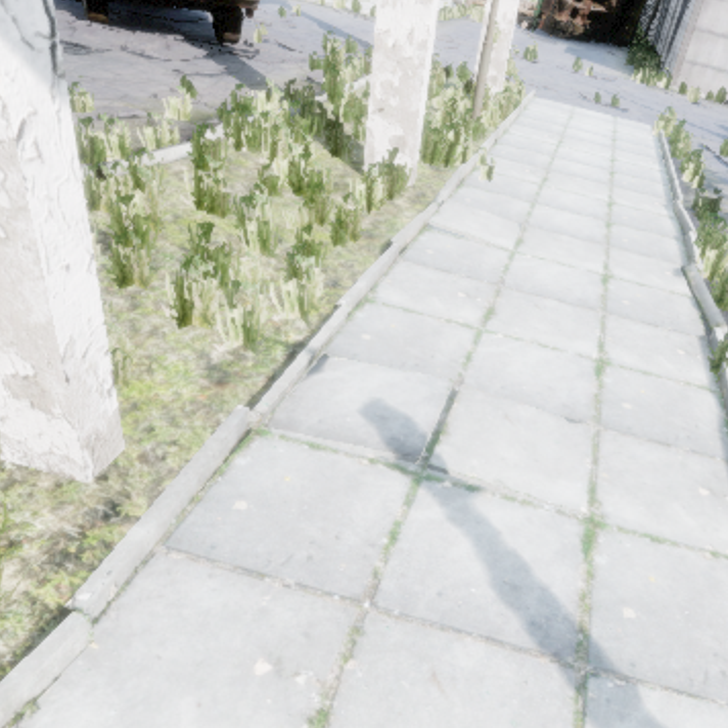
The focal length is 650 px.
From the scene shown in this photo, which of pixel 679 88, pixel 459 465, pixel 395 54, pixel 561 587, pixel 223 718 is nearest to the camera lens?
pixel 223 718

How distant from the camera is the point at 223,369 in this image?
14.6 ft

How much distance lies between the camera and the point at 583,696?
2500 millimetres

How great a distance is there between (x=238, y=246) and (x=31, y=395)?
3.20 m

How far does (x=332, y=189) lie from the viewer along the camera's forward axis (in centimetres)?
766

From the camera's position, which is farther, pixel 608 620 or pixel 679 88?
pixel 679 88

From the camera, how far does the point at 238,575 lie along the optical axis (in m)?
2.97

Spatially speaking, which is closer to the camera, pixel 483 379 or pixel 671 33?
pixel 483 379

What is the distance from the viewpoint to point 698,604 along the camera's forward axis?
9.74ft

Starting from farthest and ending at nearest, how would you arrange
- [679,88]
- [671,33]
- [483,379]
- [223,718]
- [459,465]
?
[671,33]
[679,88]
[483,379]
[459,465]
[223,718]

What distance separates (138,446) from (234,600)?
1.19 metres

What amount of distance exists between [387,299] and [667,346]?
97.6 inches

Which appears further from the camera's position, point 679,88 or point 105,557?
point 679,88

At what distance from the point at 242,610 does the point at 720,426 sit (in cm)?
359

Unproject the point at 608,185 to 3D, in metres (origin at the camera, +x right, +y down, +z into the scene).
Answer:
(3.82, -2.74, 10.09)

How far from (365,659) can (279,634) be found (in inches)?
14.8

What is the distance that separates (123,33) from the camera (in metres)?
13.8

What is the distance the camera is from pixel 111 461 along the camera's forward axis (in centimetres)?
358

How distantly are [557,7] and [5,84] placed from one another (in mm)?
35873

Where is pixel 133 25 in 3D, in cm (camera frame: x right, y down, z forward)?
(-440, -662, 1514)

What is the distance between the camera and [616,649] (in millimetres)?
2713

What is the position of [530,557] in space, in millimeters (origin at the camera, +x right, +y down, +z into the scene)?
(859, 997, 3182)

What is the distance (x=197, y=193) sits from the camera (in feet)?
21.9
